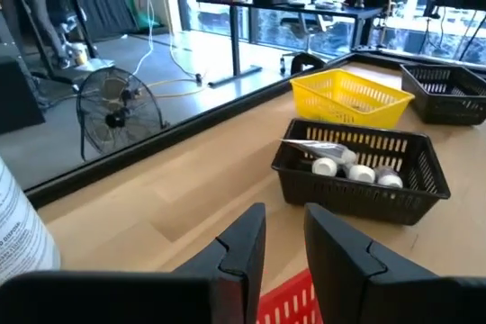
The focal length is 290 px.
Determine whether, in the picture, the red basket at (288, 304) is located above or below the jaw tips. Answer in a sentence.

The red basket at (288, 304) appears below the jaw tips in the picture.

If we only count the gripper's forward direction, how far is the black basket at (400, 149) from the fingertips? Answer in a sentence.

Depth-wise, along the approach, the black basket at (400, 149) lies in front of the fingers by 22.6 centimetres.

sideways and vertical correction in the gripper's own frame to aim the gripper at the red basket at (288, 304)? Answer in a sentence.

Aligning the claw with the red basket at (288, 304) in the tool frame takes 0.9 centimetres right and 8.5 centimetres down.

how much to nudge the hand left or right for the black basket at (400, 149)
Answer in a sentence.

Relative to the jaws, the side-to-side position of the black basket at (400, 149) is 15.6 centimetres right.

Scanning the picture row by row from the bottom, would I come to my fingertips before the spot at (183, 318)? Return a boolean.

False.

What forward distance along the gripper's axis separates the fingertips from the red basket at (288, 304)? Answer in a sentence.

To be level with the red basket at (288, 304), the gripper must still advance 4.1 centimetres.

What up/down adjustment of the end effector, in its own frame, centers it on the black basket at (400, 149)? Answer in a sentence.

The up/down offset of the black basket at (400, 149) from the tool axis, in the gripper frame, is 4.3 centimetres down.

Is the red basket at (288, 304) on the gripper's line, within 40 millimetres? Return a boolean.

false

